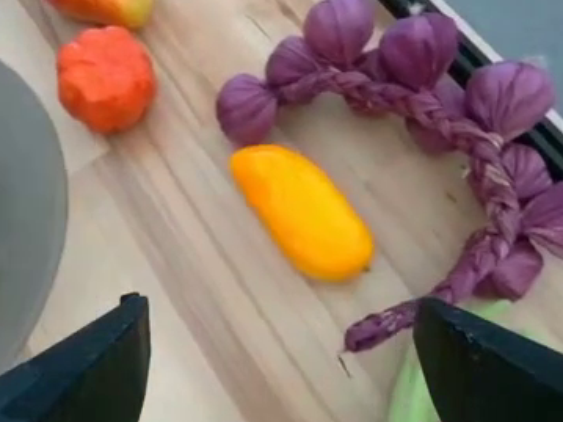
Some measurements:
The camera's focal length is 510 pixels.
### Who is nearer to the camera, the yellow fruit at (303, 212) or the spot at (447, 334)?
spot at (447, 334)

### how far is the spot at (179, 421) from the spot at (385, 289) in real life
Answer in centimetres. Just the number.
16.9

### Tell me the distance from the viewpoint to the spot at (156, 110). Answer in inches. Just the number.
16.3

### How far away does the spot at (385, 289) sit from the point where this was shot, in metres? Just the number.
0.362

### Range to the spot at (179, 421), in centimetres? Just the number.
33.8

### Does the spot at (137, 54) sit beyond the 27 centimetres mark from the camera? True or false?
true

